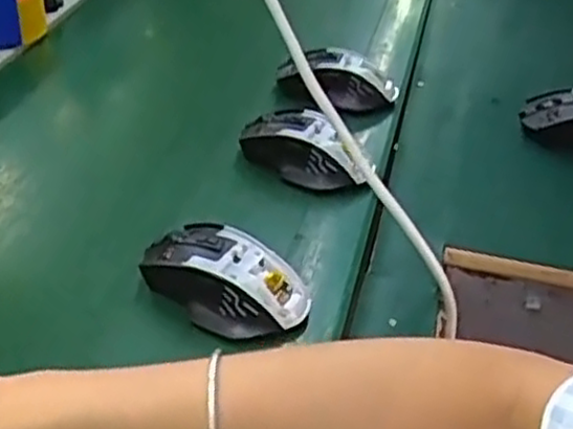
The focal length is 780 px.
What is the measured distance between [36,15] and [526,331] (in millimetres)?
591

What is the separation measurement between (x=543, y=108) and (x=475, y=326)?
0.216 m

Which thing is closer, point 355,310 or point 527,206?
point 355,310

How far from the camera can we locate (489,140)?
2.112 feet

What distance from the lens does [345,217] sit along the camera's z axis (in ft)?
2.000

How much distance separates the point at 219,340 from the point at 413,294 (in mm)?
134

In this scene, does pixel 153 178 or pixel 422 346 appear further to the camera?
pixel 153 178

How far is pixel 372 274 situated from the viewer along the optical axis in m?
0.544

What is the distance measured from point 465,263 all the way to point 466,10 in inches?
19.16

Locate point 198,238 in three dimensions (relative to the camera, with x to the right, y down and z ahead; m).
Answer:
(-0.059, 0.016, 0.525)

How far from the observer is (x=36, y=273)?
704mm

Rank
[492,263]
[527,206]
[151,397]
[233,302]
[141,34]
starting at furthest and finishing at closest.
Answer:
[141,34] > [527,206] > [492,263] > [233,302] > [151,397]

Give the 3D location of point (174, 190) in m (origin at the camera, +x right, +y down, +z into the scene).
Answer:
(-0.091, -0.019, 0.635)

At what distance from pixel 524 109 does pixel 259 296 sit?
0.356 meters

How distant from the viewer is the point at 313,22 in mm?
1208

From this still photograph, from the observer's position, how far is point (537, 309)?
0.596 meters

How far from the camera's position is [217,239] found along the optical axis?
51.8 cm

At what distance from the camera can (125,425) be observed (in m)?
0.341

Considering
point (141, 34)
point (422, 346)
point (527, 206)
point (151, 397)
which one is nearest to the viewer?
point (151, 397)

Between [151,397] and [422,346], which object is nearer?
[151,397]

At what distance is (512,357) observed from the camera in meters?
0.389

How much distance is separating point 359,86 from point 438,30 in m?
0.244

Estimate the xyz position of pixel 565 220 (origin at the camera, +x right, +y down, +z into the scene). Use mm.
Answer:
(224, 5, 636)
